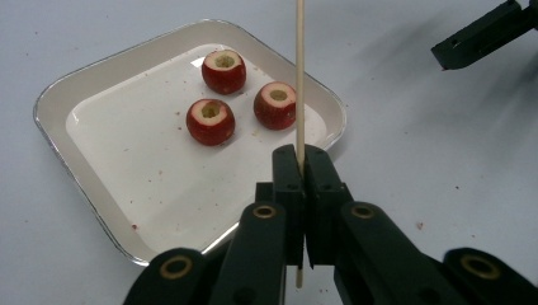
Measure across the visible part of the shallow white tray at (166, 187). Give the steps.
True size ≈ 15.0 cm
Opposite edges: (85, 195), (290, 63)
Size in the image = √((290 - 85)² + (195 - 63)²) = 244 px
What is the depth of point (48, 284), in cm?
12.7
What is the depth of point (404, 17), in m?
0.280
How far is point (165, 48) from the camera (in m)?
0.210
